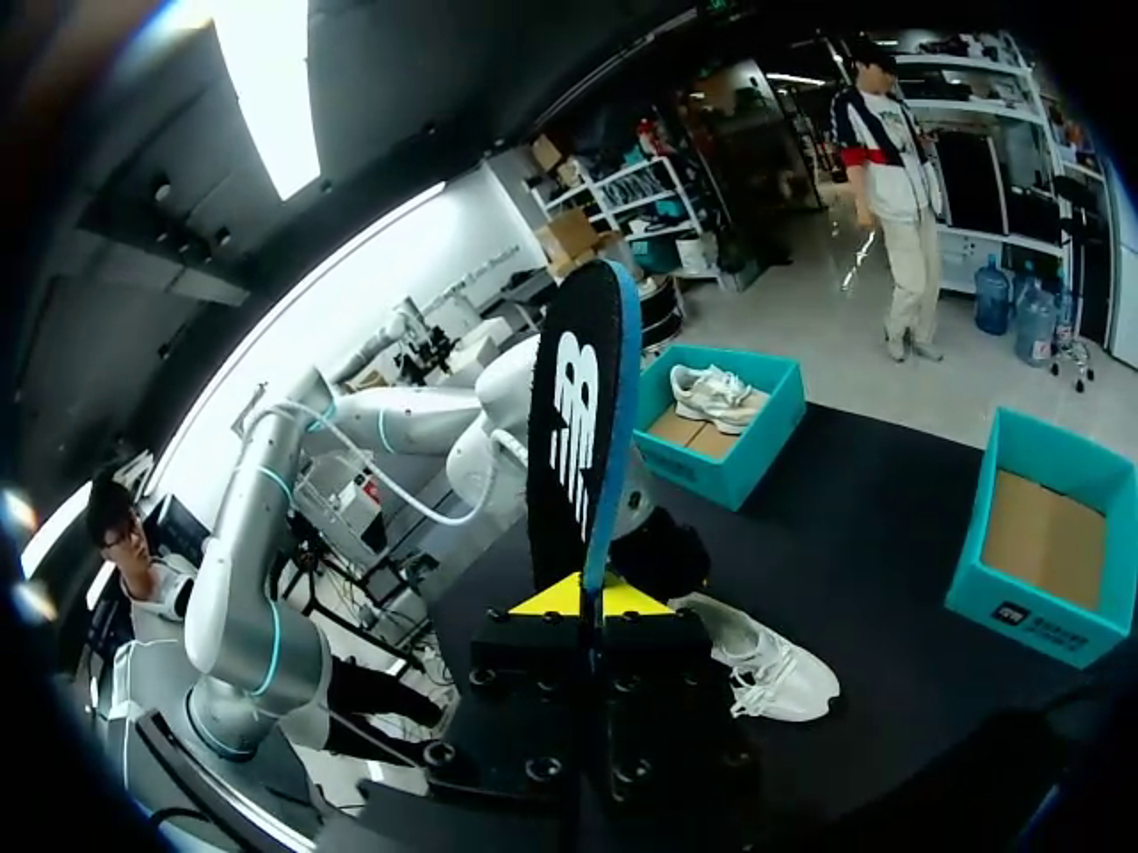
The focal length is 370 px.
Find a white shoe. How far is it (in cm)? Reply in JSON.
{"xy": [713, 395], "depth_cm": 78.6}
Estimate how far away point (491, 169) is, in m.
3.900
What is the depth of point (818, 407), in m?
0.721
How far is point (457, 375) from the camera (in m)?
1.941
